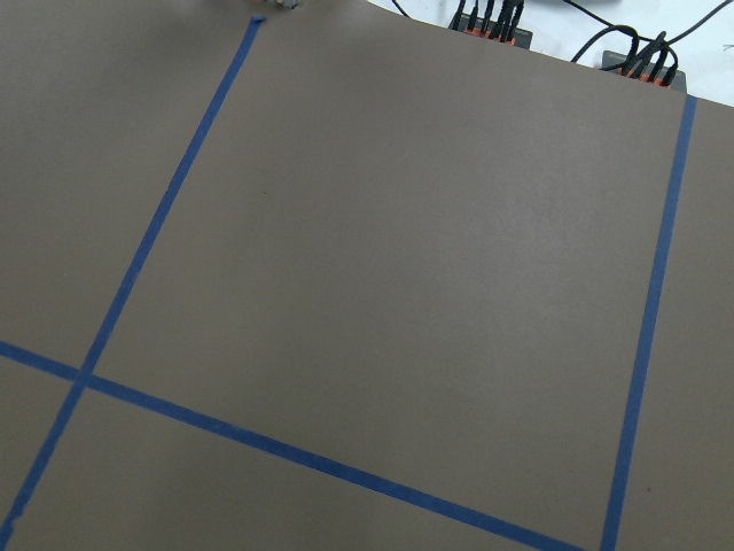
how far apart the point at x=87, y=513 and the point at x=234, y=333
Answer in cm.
Roughly 15.7 centimetres.
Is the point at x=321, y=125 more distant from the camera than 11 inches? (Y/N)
Y
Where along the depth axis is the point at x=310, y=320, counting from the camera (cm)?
The point at x=310, y=320 sits about 41.0 centimetres away.
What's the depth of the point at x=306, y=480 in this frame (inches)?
Depth: 14.7 inches.
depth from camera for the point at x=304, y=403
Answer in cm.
Close to 39.1 centimetres.
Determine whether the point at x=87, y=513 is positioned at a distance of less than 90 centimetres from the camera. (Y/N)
Y
